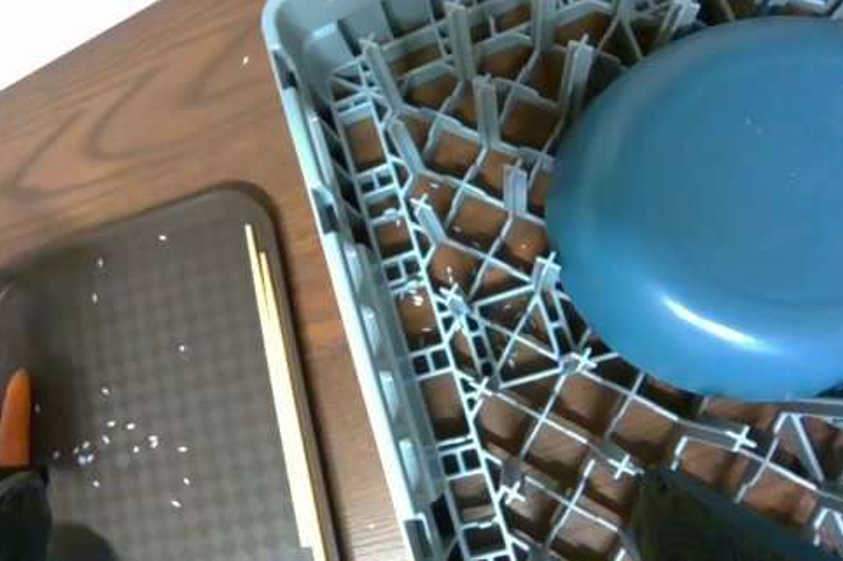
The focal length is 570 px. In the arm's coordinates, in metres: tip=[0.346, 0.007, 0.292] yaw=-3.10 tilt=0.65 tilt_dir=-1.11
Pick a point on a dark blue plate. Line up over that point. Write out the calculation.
Dark blue plate: at (730, 201)
Where the gripper would land: (477, 430)
Offset right in the image ~ 0.124 m
Offset up in the image ~ 0.111 m
Image right, in the arm's axes = (cos(yaw), sin(yaw)) = (cos(-3.10), sin(-3.10)) = (-0.999, -0.042)
Image up, in the arm's axes = (-sin(yaw), cos(yaw)) = (0.042, -0.999)
Move = offset right * image right + offset up * image up = 0.124 * (-0.999, -0.042) + 0.111 * (0.042, -0.999) = (-0.119, -0.116) m
New position = tip + move = (0.346, 0.007) + (-0.119, -0.116) = (0.227, -0.109) m
Distance to move = sqrt((-0.119)**2 + (-0.116)**2) = 0.166 m
Already lined up (within 0.02 m)? 0.166 >= 0.02, so no
